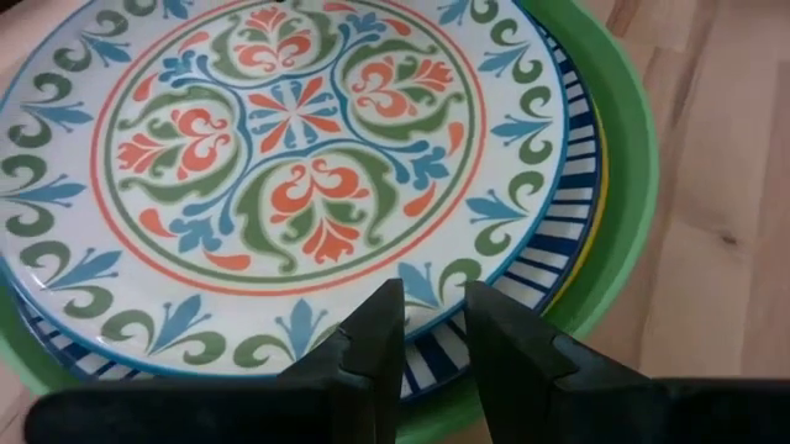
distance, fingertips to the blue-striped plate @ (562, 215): 5.1 centimeters
